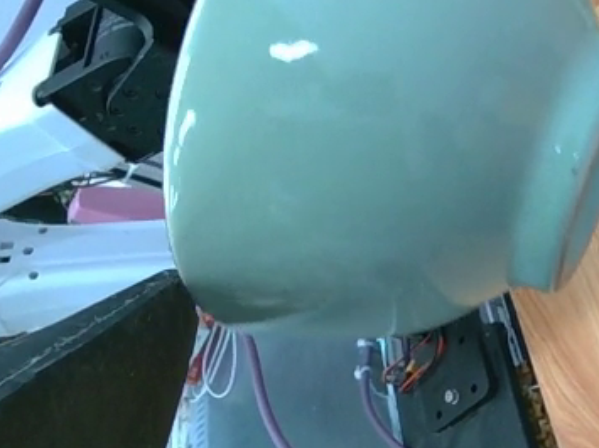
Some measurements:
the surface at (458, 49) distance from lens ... 11 centimetres
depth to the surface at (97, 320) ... 12 centimetres
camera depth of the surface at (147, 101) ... 34 centimetres
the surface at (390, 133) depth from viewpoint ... 11 centimetres
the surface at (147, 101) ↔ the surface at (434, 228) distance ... 24 centimetres
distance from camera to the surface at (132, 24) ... 33 centimetres
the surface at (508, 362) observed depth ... 49 centimetres
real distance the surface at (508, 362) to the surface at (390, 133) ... 41 centimetres
